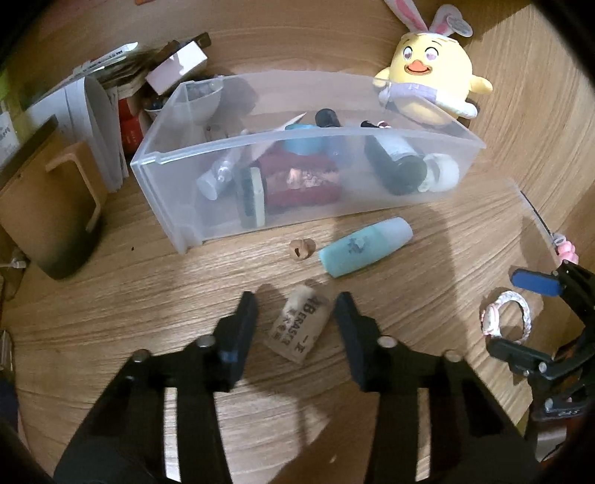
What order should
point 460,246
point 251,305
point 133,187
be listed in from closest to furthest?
point 251,305 < point 460,246 < point 133,187

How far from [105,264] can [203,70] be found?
266mm

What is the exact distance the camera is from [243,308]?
99 millimetres

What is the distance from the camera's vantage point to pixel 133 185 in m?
0.191

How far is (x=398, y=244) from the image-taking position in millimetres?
148

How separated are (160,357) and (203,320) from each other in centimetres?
5.2

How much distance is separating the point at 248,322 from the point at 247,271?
0.050 m

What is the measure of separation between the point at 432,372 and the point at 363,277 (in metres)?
0.086

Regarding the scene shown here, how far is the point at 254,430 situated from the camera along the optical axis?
8.5 centimetres

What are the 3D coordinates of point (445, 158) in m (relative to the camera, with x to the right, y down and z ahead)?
(0.117, -0.065, 0.144)

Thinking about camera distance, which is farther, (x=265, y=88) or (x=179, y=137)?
(x=265, y=88)

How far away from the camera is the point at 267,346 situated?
110mm

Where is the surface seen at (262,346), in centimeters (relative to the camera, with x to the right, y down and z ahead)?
(-1.9, 5.8, 11.4)

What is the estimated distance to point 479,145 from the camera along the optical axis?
13.7 cm

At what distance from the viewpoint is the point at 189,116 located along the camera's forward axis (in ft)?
0.635

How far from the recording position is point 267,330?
4.75 inches

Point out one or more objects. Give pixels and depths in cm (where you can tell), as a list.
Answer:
- small wooden bead (302, 249): 14.7 cm
- translucent plastic bin (238, 141): 9.7 cm
- teal bottle (366, 245): 14.2 cm
- brown holder (55, 208)
- cardboard-sleeved eraser (297, 328): 10.9 cm
